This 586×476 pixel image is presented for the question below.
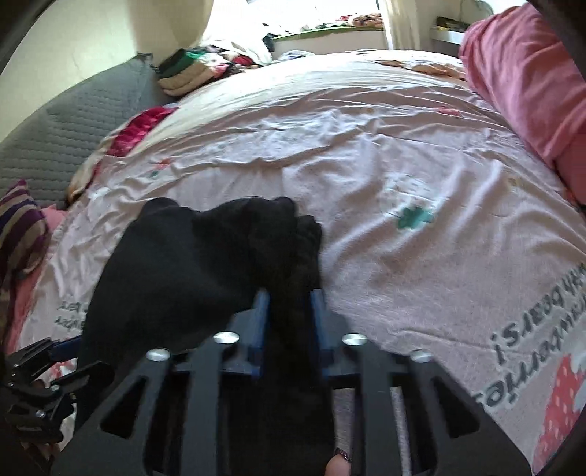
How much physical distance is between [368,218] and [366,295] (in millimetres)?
69

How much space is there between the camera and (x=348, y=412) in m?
0.096

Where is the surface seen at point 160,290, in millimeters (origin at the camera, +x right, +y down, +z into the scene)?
(-86, 33, 128)

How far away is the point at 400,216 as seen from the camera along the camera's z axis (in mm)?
173

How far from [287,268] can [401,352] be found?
0.285ft

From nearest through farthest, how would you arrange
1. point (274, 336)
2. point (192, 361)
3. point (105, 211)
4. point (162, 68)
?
point (192, 361) → point (274, 336) → point (105, 211) → point (162, 68)

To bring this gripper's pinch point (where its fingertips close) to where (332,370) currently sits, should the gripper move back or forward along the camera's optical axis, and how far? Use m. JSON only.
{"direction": "back", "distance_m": 0.065}

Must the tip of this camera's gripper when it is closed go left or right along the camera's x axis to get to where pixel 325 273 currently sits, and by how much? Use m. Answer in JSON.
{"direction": "right", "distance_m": 0.024}

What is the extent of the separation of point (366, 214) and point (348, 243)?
34 mm

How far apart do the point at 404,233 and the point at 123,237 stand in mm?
264

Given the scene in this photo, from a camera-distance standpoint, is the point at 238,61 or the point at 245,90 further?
the point at 238,61

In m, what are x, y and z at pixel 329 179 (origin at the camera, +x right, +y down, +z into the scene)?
(0.040, -0.064, 0.229)

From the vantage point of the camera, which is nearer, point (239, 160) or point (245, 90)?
point (239, 160)

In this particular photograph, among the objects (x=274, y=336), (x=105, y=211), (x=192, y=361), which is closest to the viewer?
(x=192, y=361)

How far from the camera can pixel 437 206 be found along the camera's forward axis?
167mm

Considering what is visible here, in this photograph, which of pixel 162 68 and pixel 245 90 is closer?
pixel 245 90

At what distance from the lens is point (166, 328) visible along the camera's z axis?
0.118m

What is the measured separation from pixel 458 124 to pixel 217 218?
1.245 ft

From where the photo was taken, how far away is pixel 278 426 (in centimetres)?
8.6

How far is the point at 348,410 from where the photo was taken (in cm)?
9.7

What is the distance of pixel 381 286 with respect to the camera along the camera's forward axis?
0.146 m

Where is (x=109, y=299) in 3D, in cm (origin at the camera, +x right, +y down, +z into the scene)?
(-14.3, 4.7, 12.9)

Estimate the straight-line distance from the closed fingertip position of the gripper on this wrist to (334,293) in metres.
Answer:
0.038

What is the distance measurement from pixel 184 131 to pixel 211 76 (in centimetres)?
126.8

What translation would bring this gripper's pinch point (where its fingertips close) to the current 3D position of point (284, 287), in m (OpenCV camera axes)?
(-0.005, -0.011, -0.010)

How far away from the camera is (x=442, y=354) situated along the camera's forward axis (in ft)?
0.330

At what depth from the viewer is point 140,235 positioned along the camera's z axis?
6.94 inches
